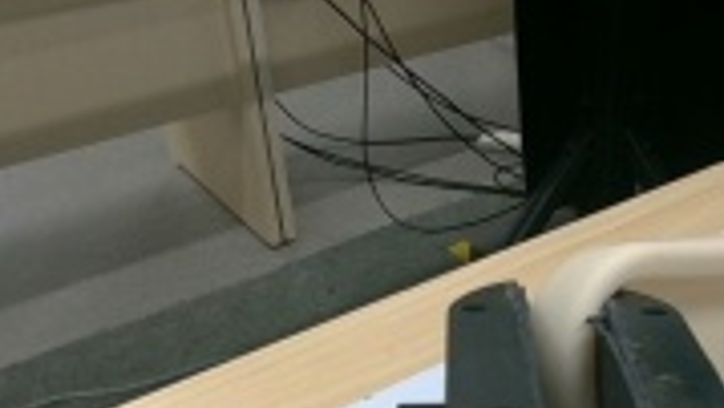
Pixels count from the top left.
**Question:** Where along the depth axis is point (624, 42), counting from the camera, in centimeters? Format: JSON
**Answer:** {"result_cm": 138.3}

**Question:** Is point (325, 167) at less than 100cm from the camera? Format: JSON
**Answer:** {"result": false}

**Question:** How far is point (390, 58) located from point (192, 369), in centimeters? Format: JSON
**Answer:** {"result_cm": 71.0}

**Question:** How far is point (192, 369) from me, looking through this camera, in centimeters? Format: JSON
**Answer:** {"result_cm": 150.9}

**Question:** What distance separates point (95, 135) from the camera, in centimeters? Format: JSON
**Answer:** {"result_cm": 156.7}

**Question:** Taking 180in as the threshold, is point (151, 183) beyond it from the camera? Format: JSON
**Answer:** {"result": false}

